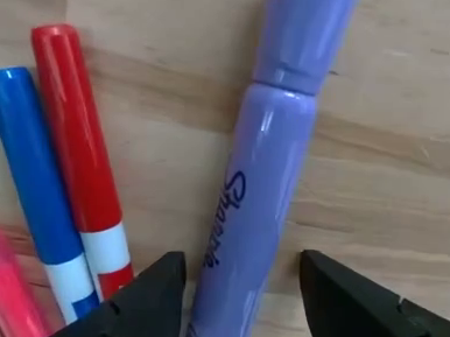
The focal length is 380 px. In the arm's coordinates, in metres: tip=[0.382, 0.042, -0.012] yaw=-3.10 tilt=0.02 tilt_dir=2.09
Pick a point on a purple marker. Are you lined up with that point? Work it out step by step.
Purple marker: at (238, 225)
Going straight down, the gripper lands at: (244, 265)
Offset right in the image ≈ -0.002 m
Offset up in the image ≈ 0.018 m
Image right, in the arm's axes = (cos(yaw), sin(yaw)) = (cos(-3.10), sin(-3.10)) = (-0.999, -0.042)
Image up, in the arm's axes = (-sin(yaw), cos(yaw)) = (0.042, -0.999)
Move = offset right * image right + offset up * image up = -0.002 * (-0.999, -0.042) + 0.018 * (0.042, -0.999) = (0.003, -0.018) m
Goal = tip + move = (0.382, 0.042) + (0.003, -0.018) = (0.385, 0.024) m
Length of the move = sqrt(0.003^2 + (-0.018)^2) = 0.018 m
Lined up (within 0.02 m)? 0.018 < 0.02, so yes
